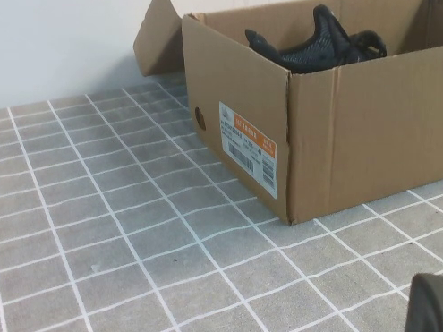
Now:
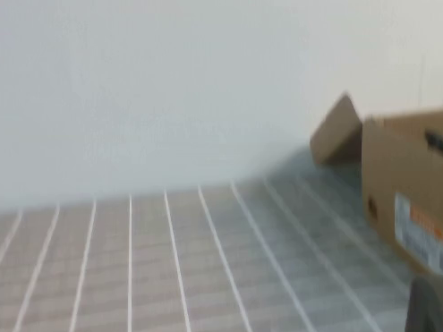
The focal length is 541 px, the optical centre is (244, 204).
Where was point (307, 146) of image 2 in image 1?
[132, 54]
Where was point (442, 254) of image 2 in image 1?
[264, 163]
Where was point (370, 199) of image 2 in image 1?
[197, 109]
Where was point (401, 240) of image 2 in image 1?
[228, 151]
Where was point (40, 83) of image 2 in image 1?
out of view
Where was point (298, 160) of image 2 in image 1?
[122, 70]
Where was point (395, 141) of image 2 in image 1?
[212, 44]
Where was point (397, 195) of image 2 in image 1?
[221, 103]
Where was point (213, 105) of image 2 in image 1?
[8, 8]
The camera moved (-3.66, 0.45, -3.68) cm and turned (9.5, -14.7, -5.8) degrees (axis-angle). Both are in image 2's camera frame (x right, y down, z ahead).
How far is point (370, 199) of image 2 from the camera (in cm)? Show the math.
In image 1: (197, 109)
Lens distortion: small
Without the rotation = (197, 109) rotated by (-9.5, 14.7, 5.8) degrees = (342, 202)
Shift in x = 342 - 370 = -28 px
Pixels from centre = 342 - 244 = 98 px
Depth = (focal length * move right - pixels from centre * move ahead) / shift = (541 * (-3.66) - 98 * (-3.68)) / (-28) = (-1980.06 - (-360.64)) / (-28) = -1619.42 / (-28) = 57.8 cm
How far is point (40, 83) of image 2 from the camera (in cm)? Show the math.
In image 1: out of view, so can't triangulate
Estimated depth ~ 65.9 cm
